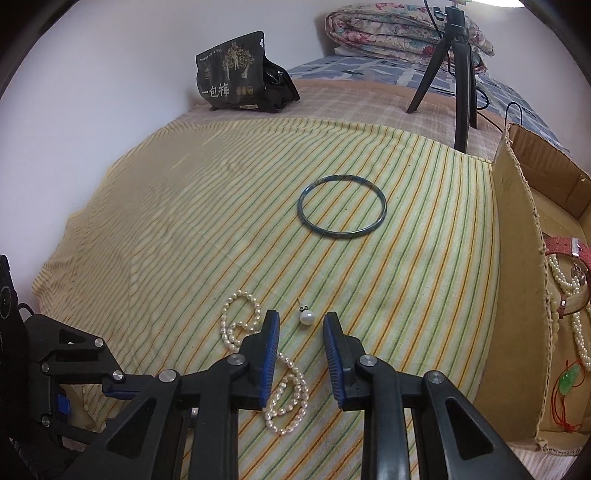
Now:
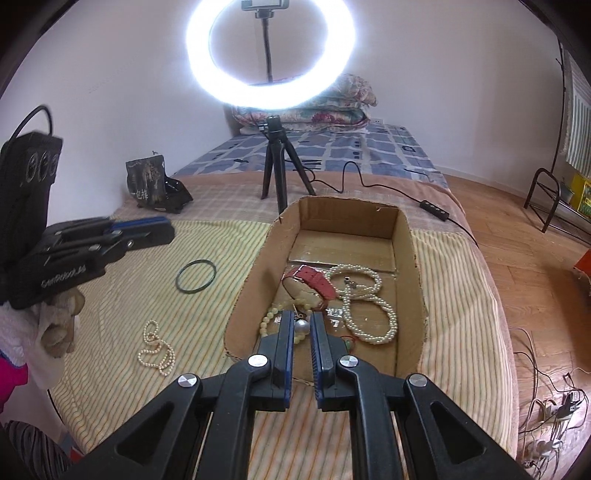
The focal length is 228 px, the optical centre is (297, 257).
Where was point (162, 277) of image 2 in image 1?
[264, 198]
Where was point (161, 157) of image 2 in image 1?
[259, 34]
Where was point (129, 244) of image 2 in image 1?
moved
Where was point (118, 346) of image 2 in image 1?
[162, 336]
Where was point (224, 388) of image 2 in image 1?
on the gripper
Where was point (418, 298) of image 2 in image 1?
out of view
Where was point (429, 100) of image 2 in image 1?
out of view
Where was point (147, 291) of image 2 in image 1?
[231, 223]
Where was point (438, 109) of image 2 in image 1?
[544, 81]
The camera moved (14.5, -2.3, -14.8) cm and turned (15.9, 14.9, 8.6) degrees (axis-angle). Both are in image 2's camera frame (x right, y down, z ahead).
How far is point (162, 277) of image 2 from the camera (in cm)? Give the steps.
Match in image 1: (264, 198)
Lens distortion: too large to triangulate
Depth ≈ 33.2 cm
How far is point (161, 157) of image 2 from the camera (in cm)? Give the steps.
Match in image 1: (259, 34)
Lens distortion: too large to triangulate
Depth ≈ 41.0 cm
